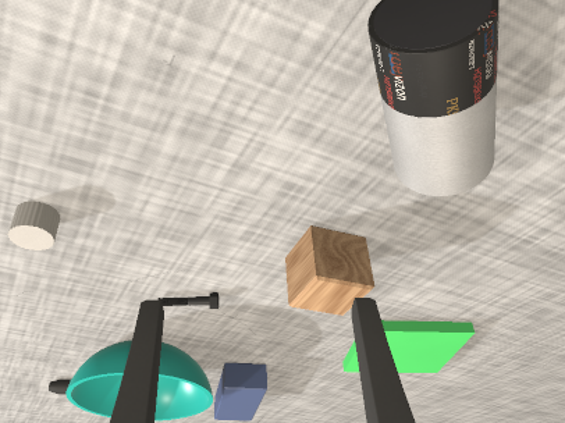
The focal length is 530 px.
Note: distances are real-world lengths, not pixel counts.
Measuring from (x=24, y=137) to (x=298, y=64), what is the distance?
0.345ft

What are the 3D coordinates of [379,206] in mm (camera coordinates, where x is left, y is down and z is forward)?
(-42, -2, 239)

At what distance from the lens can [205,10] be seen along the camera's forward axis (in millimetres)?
157

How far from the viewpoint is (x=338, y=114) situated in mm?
194

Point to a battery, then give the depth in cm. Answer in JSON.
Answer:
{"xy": [439, 81], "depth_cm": 14.3}

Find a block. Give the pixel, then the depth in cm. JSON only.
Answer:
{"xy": [327, 270], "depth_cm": 23.4}

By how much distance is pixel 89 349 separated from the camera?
0.35 meters

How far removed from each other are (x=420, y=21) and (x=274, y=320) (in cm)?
21.9

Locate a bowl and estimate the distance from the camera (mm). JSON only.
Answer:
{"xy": [169, 390], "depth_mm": 372}

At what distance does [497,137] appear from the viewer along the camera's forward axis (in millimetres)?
209

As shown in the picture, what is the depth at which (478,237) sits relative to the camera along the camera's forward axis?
263 mm

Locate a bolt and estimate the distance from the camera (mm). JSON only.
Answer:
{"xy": [192, 301], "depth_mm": 289}

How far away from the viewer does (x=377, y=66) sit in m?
0.15

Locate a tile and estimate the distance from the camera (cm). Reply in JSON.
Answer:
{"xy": [419, 344], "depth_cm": 34.4}

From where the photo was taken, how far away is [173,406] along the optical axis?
1.212ft

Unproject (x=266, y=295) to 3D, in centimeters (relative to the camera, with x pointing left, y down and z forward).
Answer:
(0.9, 4.7, 29.9)

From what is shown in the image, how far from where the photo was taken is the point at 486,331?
0.35m

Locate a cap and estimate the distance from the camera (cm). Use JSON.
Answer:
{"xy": [34, 226], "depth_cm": 21.5}
